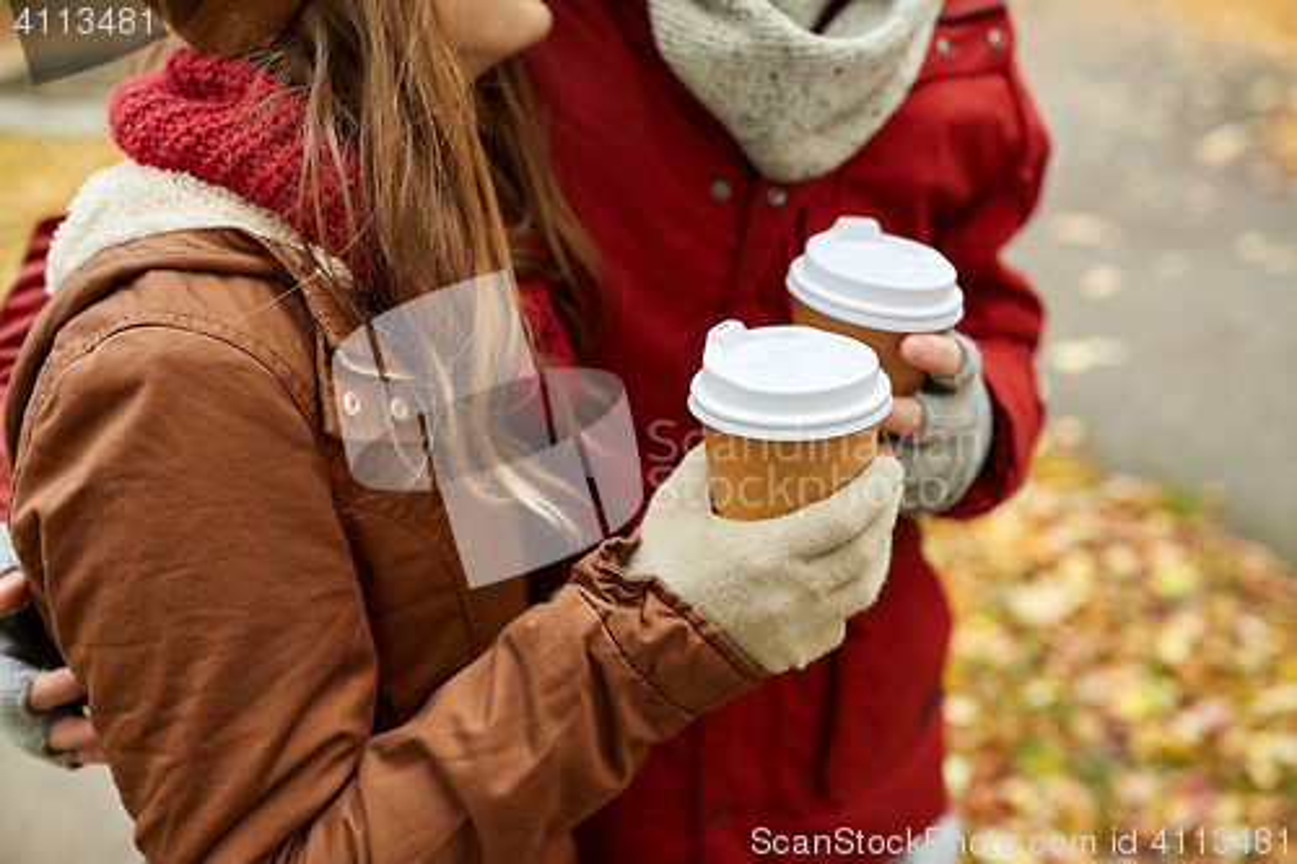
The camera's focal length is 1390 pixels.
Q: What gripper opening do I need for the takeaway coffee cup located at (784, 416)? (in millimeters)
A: I'd say 94 millimeters.
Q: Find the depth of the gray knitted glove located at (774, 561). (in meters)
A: About 0.655 meters from the camera.
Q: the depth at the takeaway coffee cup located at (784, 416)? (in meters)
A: Its depth is about 0.630 meters.
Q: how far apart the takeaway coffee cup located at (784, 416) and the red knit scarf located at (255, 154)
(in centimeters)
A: 27.5 centimeters or so.
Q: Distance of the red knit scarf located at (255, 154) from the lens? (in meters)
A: Approximately 0.651 meters.
